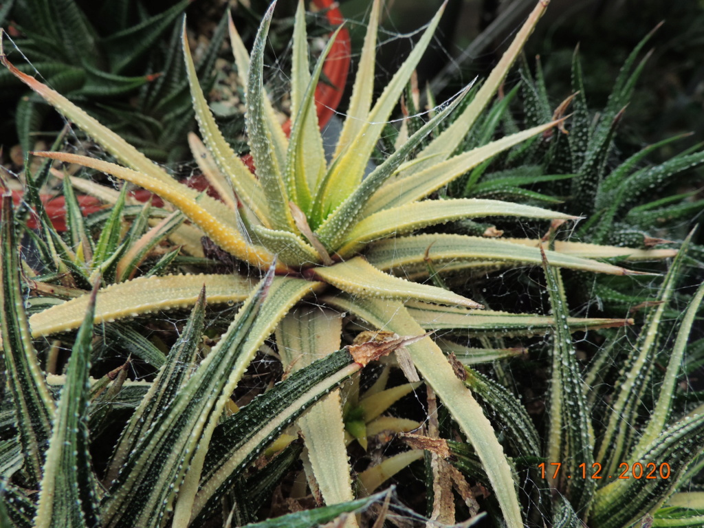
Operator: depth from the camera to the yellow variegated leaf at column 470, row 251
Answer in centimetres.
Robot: 16.2
